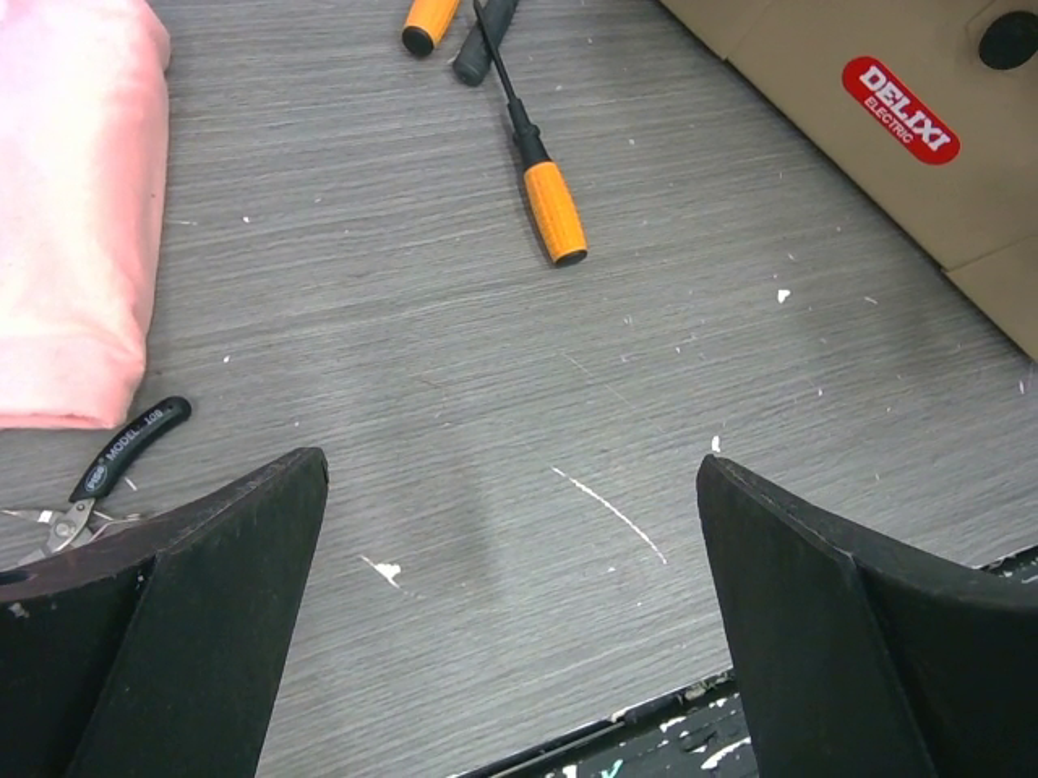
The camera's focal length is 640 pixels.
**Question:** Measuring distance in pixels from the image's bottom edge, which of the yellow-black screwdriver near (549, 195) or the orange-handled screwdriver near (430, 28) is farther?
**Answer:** the orange-handled screwdriver

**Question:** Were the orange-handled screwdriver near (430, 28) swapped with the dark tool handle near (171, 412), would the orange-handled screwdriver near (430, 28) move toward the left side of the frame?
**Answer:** yes

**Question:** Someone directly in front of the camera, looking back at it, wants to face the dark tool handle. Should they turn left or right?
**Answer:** right

